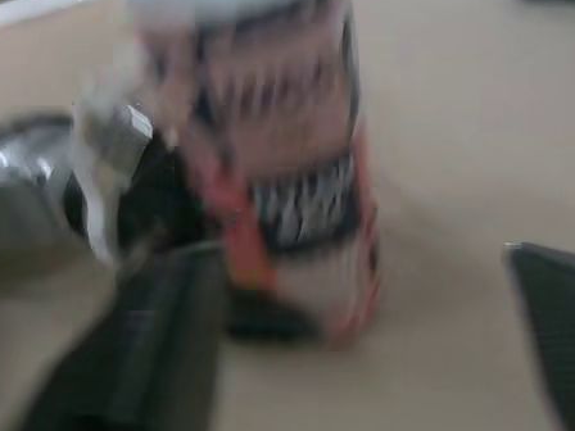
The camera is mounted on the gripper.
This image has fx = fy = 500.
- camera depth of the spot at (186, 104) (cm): 15.0
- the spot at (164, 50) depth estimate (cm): 13.9
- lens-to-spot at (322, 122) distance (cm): 15.5
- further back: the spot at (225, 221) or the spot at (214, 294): spot at (225, 221)
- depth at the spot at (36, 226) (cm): 27.0
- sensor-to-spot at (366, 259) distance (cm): 20.4
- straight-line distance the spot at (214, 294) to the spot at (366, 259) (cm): 12.3
